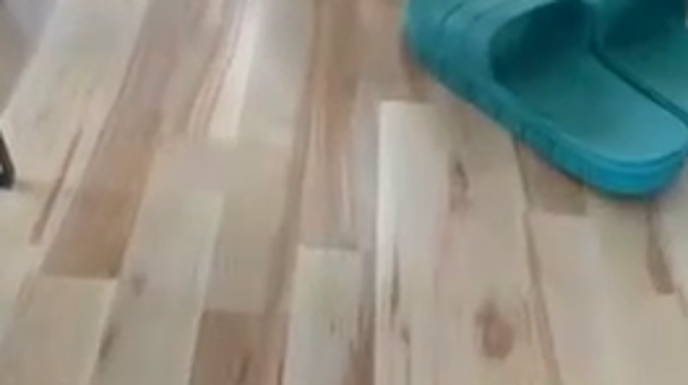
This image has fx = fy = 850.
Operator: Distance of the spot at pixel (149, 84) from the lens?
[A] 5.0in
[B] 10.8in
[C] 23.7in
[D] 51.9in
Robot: C
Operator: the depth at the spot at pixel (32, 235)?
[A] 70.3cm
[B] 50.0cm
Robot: B
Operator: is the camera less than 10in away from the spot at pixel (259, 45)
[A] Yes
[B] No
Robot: B
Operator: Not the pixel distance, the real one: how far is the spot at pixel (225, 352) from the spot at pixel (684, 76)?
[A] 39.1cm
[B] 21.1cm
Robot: A
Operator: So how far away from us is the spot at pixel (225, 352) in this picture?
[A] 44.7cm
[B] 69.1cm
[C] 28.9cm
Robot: A
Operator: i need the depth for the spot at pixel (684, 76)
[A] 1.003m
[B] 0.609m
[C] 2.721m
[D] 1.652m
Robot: B
